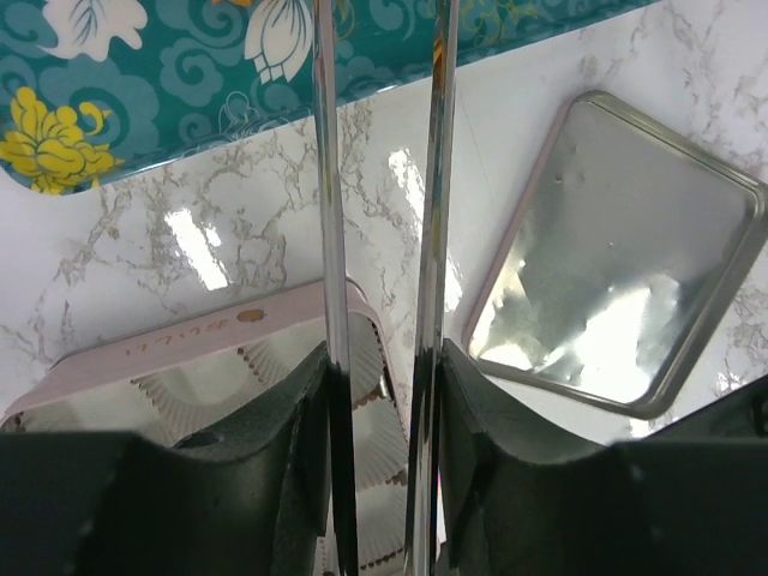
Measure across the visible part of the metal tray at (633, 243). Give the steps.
Physical span ~ 19.0 cm
Opposite edges: (564, 395), (680, 137)
Span in the image = sqrt((680 - 564)**2 + (395 - 137)**2) = 283 px
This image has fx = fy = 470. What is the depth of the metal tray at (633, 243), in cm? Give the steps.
Depth = focal length * physical span / span in the image = 470 * 19.0 / 283 = 31.6 cm
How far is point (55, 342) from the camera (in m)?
0.251
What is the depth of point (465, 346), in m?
0.301
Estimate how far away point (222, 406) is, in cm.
27.6
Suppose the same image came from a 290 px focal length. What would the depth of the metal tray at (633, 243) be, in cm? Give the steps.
Depth = focal length * physical span / span in the image = 290 * 19.0 / 283 = 19.5 cm
